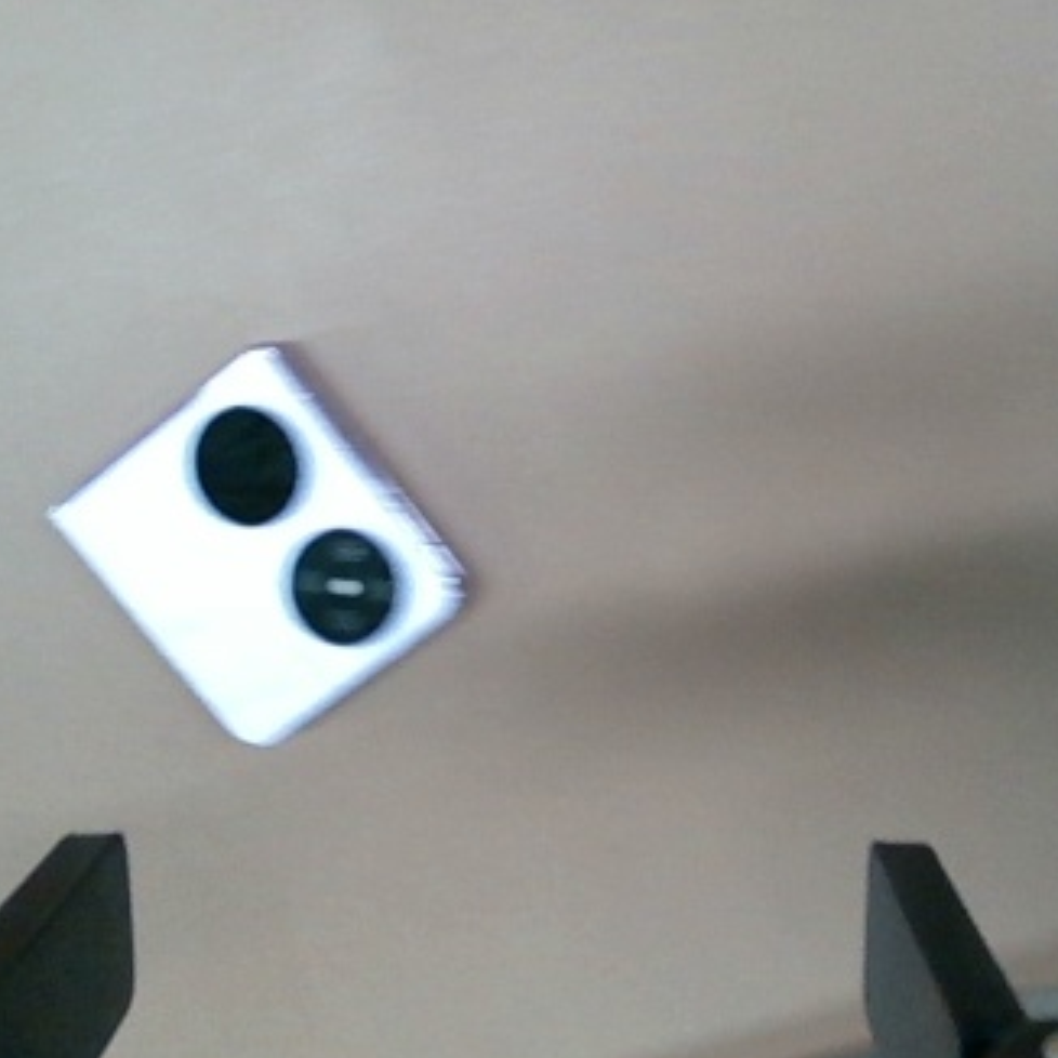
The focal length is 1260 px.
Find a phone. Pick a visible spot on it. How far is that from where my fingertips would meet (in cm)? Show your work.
Where the fingertips would meet: at (509, 874), depth ≈ 16.4 cm
Phone: at (248, 533), depth ≈ 33.6 cm
Ahead = object depth - fingertip depth = 33.6 - 16.4 = 17.2 cm
Right of the fingertips ≈ -8.1 cm
Down from the fingertips ≈ -2.9 cm
Distance = √(ahead² + right² + down²) = √(17.2² + (-8.1)² + (-2.9)²) = 19.2 cm
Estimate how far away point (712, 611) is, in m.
0.337
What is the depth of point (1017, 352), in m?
0.322
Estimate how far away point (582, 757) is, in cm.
34.6
